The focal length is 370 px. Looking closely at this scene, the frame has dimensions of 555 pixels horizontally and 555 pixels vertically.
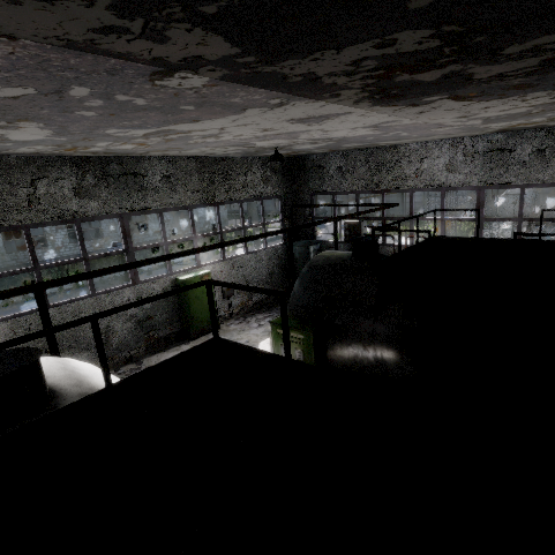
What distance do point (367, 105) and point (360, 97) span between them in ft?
2.43

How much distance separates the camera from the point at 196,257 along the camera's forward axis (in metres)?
15.2

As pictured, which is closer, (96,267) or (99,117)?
(99,117)

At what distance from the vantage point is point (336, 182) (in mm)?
17283

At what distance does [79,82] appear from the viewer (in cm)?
405

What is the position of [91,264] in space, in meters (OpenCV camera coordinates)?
(-15.64, -1.08, 33.19)

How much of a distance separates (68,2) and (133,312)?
1201cm

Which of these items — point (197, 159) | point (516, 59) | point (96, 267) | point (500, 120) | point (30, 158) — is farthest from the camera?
point (96, 267)

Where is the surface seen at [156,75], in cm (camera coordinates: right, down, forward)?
(-122, -206, 391)

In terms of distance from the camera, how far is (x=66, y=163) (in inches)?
451

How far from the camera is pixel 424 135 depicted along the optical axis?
38.6 feet

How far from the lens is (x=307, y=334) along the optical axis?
330 inches

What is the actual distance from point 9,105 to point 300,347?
6560 millimetres

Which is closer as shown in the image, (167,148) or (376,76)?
(376,76)

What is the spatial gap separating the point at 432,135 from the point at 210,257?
897 inches

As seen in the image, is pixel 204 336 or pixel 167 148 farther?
pixel 204 336

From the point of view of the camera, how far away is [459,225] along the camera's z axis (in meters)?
34.7

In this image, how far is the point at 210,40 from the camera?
303 cm

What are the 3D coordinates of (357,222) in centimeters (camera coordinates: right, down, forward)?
(368, -253, 1657)

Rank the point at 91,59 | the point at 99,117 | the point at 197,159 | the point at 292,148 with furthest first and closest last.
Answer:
the point at 197,159, the point at 292,148, the point at 99,117, the point at 91,59

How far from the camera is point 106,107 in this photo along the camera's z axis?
5317 millimetres

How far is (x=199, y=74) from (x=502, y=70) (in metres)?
3.61

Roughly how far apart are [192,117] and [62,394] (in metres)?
4.54
